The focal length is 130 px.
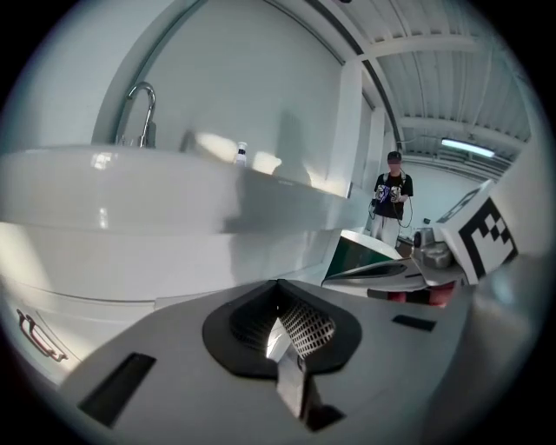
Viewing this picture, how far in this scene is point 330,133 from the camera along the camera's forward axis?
106.1 cm

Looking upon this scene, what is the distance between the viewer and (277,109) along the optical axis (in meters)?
0.702

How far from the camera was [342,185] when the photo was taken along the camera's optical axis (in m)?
1.166

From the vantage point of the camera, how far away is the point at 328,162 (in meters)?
1.148

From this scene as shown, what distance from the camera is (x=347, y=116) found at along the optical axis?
3.293 ft

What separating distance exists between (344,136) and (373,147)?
1.058 meters

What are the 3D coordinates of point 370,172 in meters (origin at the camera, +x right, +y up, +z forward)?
(1.412, 0.734, 1.677)

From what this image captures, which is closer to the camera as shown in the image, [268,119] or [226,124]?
[226,124]

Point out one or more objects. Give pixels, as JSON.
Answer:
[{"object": "basin", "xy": [131, 188]}, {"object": "person", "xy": [392, 195]}]

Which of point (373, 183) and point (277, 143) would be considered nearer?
point (277, 143)

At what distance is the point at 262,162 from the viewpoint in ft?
2.506

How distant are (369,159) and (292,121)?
1589 millimetres

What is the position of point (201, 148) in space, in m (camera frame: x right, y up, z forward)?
(-0.370, 0.357, 0.543)

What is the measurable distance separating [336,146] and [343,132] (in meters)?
0.161

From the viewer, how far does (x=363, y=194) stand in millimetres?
1766

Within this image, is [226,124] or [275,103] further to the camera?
[275,103]

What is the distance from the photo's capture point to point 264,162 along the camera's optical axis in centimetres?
77.0

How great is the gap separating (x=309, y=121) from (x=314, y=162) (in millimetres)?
344
